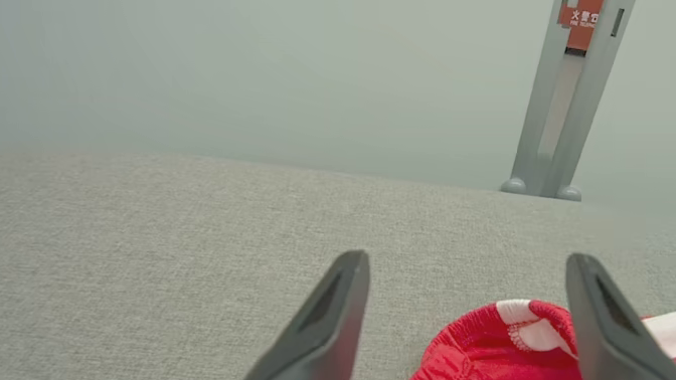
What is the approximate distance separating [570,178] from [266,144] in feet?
1.477

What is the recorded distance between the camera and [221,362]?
0.245 meters

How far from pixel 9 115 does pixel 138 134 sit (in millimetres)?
167

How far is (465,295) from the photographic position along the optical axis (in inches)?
11.21

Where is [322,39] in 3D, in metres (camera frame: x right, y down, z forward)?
(-0.016, -0.189, 0.659)

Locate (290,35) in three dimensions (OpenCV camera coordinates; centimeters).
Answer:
(-5.5, -19.2, 66.3)

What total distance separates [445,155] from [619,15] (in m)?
0.293

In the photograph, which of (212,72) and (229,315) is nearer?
(229,315)

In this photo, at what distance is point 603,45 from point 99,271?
1.998ft

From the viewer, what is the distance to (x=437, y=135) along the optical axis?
697mm

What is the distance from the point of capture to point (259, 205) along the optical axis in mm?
374

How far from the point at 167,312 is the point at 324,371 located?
8.51 inches

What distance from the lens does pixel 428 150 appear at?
0.711 metres

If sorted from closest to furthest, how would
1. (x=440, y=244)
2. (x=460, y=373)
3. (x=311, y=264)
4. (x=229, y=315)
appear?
(x=460, y=373), (x=229, y=315), (x=311, y=264), (x=440, y=244)

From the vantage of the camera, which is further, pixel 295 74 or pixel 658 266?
pixel 295 74

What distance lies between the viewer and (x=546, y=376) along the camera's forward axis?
21.3 centimetres

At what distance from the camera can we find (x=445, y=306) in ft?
0.903

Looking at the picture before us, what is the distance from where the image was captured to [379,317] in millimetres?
268

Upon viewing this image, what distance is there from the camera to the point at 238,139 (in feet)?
2.432

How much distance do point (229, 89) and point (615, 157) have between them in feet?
1.807

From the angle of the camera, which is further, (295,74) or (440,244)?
(295,74)

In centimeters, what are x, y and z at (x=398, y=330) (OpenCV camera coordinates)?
(3.2, 7.6, 26.0)

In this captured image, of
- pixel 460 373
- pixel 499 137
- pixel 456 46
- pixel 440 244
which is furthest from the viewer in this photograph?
pixel 499 137
